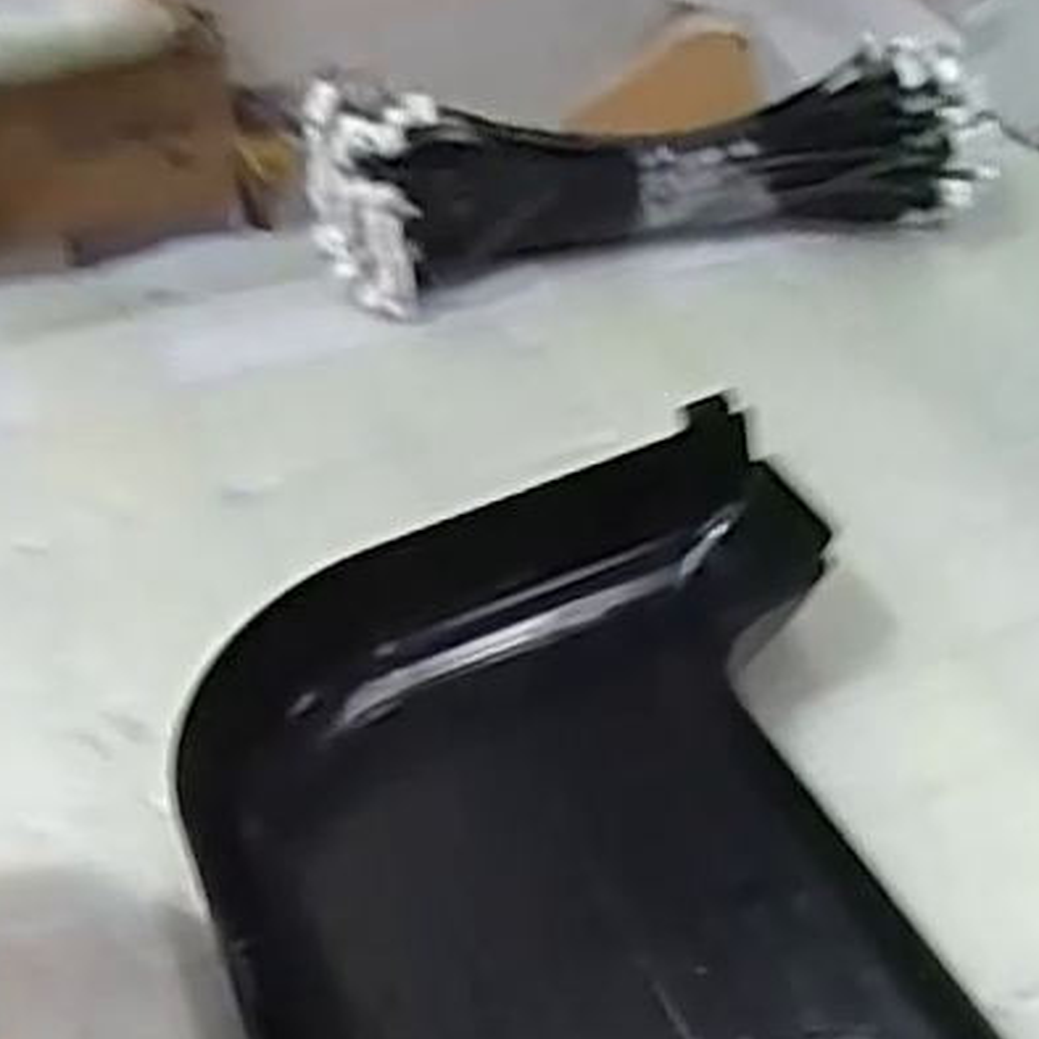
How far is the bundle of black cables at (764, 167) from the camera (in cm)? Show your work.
Edges: (305, 193), (994, 149)
Actual size ~ 27.2 cm
Apparent size = sqrt((994 - 305)**2 + (193 - 149)**2) = 690 px
Focal length ~ 1580 px
Distance = focal length * actual size / apparent size = 1580 * 27.2 / 690 = 62.3 cm
